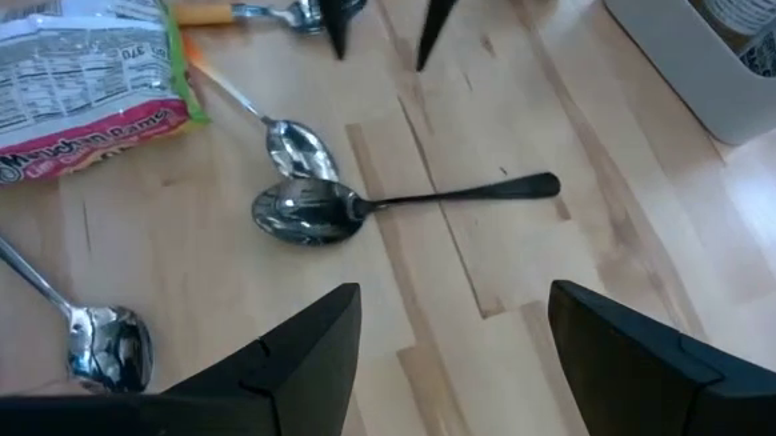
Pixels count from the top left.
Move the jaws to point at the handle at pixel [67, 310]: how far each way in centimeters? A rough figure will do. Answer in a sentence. You point straight at the handle at pixel [67, 310] after moving 21 cm left and 7 cm down.
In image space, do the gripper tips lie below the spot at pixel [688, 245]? Yes.
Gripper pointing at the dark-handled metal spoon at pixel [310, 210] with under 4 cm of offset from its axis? no
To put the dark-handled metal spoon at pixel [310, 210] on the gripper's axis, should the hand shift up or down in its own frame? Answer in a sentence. In the tool frame, the vertical direction toward the dark-handled metal spoon at pixel [310, 210] is down.
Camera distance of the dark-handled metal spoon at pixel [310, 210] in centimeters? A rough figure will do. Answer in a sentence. The distance from the camera to the dark-handled metal spoon at pixel [310, 210] is 25 cm.
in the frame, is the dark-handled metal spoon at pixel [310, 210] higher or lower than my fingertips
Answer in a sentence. The dark-handled metal spoon at pixel [310, 210] is higher in the frame.
